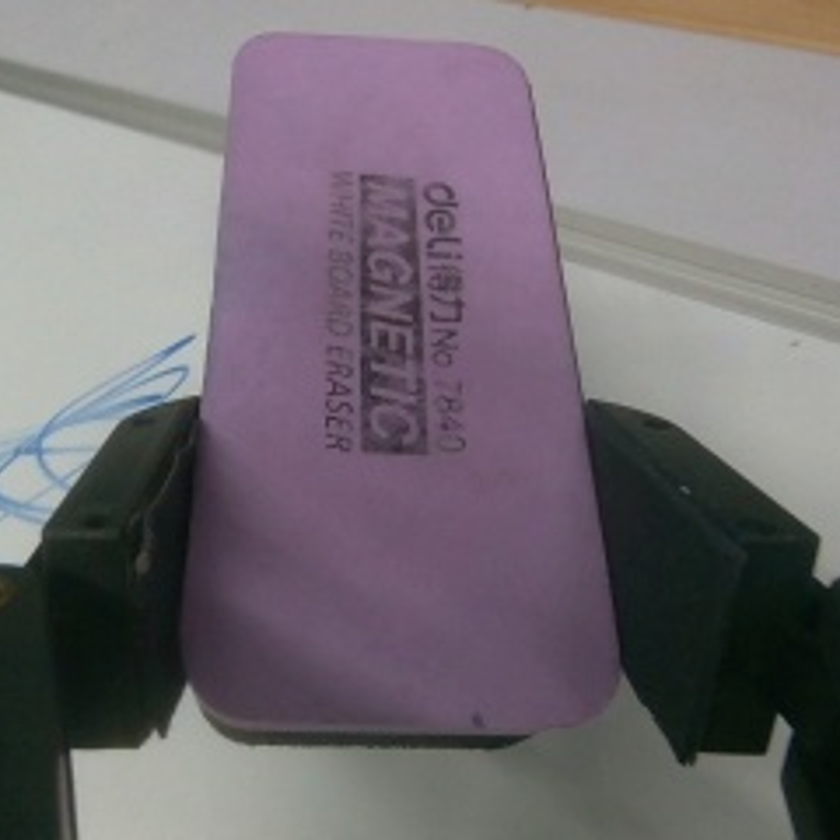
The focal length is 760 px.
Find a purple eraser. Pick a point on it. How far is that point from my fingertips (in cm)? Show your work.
Where the fingertips would meet: pixel (373, 478), depth ≈ 11.2 cm
Purple eraser: pixel (400, 614), depth ≈ 8.4 cm
Forward = object depth - fingertip depth = 8.4 - 11.2 = -2.8 cm
Right of the fingertips ≈ 0.1 cm
Down from the fingertips ≈ 1.3 cm
Distance = sqrt(forward^2 + right^2 + down^2) = sqrt((-2.8)^2 + 0.1^2 + 1.3^2) = 3.1 cm
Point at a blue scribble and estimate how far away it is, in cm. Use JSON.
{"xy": [33, 463], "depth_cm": 21.5}
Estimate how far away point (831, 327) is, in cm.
18.5
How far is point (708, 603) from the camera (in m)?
0.07
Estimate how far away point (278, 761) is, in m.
0.16
